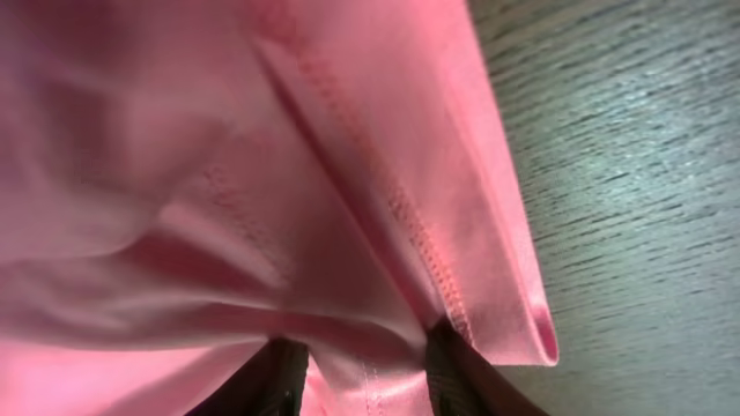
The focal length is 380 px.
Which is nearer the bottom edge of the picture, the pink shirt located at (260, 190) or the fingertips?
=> the fingertips
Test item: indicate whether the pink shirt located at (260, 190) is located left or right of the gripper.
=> left
